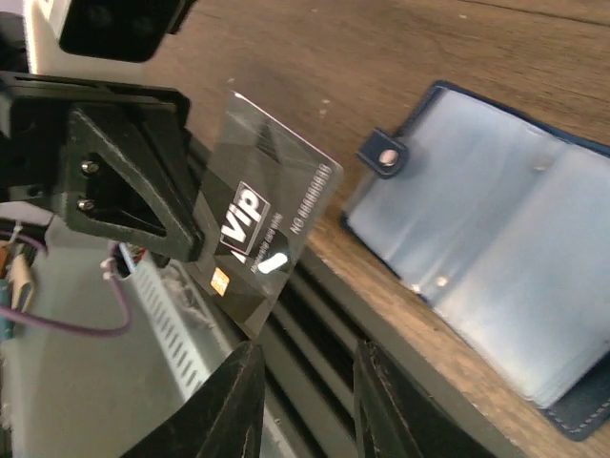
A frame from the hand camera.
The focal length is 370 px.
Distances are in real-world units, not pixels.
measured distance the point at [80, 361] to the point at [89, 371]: 3.3 centimetres
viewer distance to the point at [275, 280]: 14.0 centimetres
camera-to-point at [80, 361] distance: 45.9 centimetres
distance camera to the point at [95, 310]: 46.1 centimetres
